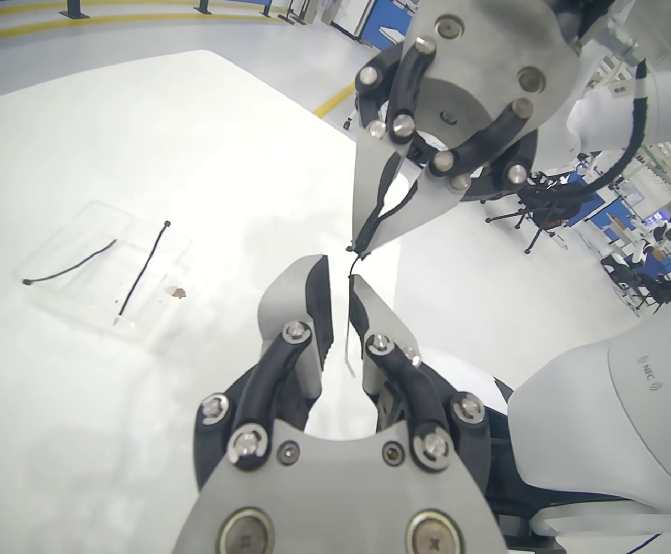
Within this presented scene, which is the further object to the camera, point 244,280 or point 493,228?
point 493,228

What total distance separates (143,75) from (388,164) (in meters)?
0.557

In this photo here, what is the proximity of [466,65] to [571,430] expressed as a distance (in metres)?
0.414

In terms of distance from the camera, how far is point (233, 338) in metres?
0.240

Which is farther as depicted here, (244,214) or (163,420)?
(244,214)

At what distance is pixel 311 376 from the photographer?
9.0cm

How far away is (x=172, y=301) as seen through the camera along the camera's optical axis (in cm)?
23.3

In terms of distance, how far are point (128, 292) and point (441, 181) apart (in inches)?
10.51

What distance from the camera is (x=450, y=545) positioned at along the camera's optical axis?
4.2 cm

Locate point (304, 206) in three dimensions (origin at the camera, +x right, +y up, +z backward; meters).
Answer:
(-0.060, 0.115, -0.406)

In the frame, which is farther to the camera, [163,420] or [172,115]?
[172,115]

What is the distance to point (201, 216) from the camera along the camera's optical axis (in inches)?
11.89

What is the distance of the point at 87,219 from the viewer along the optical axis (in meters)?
0.235

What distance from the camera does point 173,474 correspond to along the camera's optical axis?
16.7 centimetres

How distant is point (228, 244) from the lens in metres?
0.298

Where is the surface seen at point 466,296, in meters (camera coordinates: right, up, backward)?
(0.861, -0.132, -1.723)

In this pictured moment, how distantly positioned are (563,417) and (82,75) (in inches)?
32.66

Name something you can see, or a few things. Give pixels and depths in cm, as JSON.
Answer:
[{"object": "white worktop", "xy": [158, 132], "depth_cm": 34.3}]
